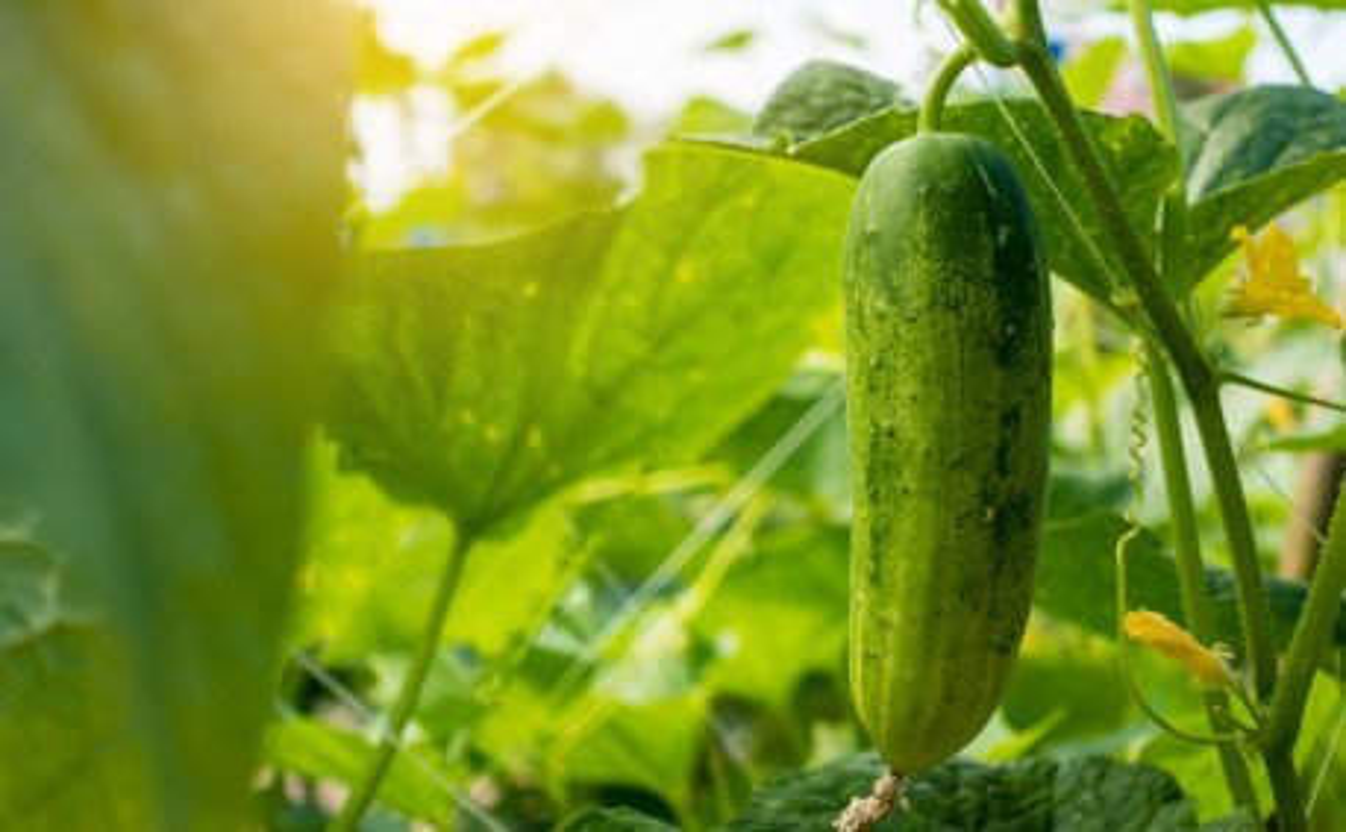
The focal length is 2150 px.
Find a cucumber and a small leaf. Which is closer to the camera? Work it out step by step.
Cucumber: pixel (944, 439), depth ≈ 51.0 cm
Small leaf: pixel (824, 101), depth ≈ 66.4 cm
Compare the depths: 51.0 < 66.4
Closer to the camera: cucumber
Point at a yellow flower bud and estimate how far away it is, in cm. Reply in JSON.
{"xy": [1177, 645], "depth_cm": 55.9}
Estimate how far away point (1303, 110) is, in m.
0.697
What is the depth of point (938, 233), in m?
0.523
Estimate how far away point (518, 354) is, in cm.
73.5
